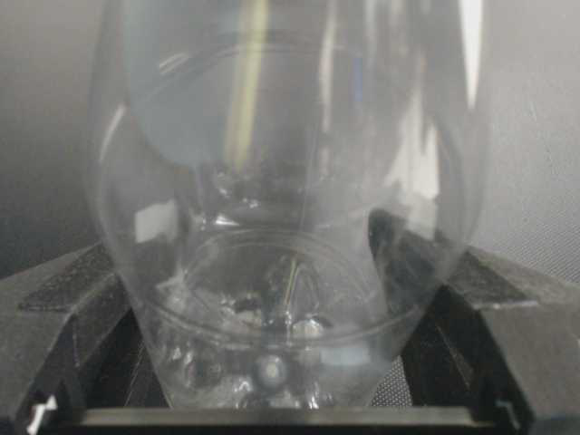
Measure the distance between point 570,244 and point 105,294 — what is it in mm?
118

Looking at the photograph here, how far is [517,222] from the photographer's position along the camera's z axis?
0.148 metres

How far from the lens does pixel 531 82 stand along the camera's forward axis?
0.533 feet

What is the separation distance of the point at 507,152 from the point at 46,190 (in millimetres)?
121

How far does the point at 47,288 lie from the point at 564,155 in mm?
135

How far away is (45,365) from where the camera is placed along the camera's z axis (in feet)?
0.217

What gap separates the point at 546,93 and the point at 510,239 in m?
0.046

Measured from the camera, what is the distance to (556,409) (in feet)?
0.199

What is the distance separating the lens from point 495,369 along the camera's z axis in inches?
2.72

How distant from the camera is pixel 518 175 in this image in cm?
15.2

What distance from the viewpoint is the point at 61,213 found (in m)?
0.144

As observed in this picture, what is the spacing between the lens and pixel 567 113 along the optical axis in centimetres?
15.9

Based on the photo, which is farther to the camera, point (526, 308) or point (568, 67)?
point (568, 67)

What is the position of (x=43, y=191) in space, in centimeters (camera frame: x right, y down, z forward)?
(-6.0, -0.6, 14.6)

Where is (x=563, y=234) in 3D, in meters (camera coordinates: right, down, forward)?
(0.073, 0.005, 0.147)

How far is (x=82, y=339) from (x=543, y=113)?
13.6 centimetres

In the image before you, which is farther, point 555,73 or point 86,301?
point 555,73

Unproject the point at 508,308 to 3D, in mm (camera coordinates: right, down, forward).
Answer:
(29, 12, 73)

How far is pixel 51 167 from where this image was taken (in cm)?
14.9

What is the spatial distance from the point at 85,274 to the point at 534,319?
6.1 centimetres
